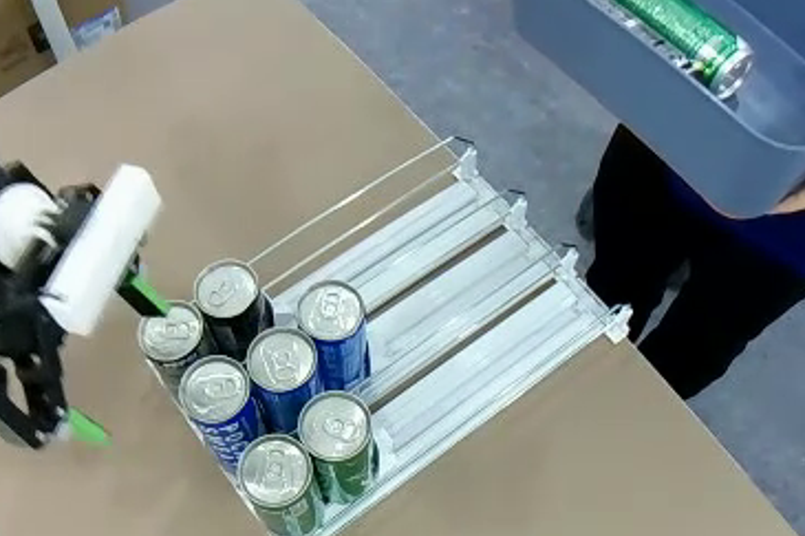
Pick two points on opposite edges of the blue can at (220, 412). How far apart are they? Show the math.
Physical size ≈ 4.7 cm
Endpoints: (198, 428), (251, 392)
Apparent size = √((251 - 198)² + (428 - 392)²) = 64 px
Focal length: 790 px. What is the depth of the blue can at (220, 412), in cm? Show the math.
Distance = focal length × physical size / apparent size = 790 × 4.7 / 64 = 58.0 cm
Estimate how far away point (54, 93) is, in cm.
81.6
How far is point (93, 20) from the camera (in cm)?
180.2
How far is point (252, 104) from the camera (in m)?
0.824
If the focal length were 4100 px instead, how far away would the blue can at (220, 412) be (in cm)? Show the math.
Distance = focal length × physical size / apparent size = 4100 × 4.7 / 64 = 301.1 cm
